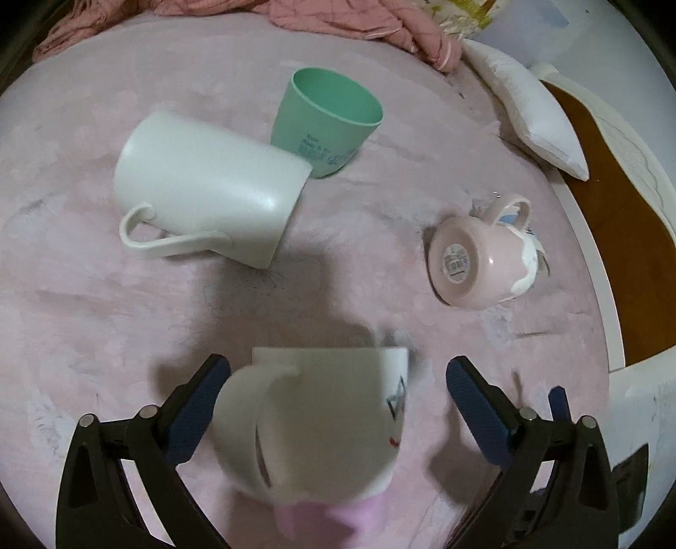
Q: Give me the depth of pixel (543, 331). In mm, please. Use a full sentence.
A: From the viewpoint of this photo, pixel (543, 331) is 289 millimetres away.
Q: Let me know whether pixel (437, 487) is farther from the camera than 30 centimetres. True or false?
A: False
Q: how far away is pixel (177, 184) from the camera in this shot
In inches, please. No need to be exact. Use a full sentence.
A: Measured from the camera, pixel (177, 184) is 4 inches away.
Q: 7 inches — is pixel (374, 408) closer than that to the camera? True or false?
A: True
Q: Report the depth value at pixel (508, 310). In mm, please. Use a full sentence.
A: Pixel (508, 310) lies at roughly 266 millimetres from the camera.
